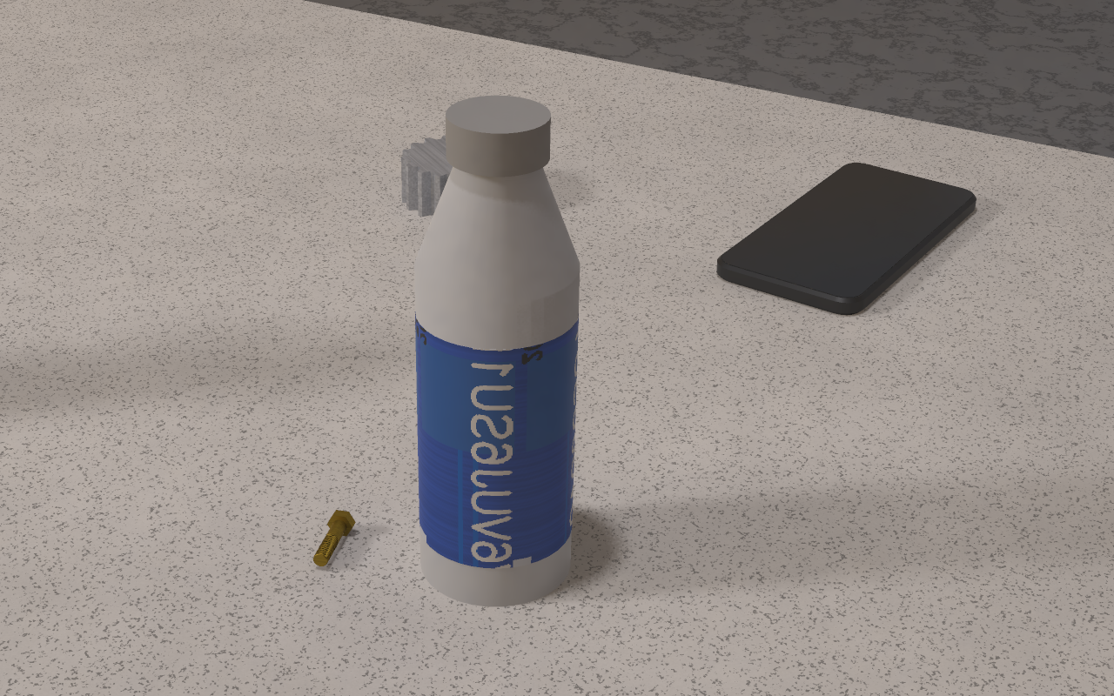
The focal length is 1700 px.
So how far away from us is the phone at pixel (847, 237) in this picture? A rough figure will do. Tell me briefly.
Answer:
30 in.
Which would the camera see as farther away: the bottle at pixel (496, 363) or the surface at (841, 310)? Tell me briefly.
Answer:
The more distant is the surface at (841, 310).
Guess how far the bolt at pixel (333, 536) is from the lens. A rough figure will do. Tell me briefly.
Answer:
I'd estimate 22 in.
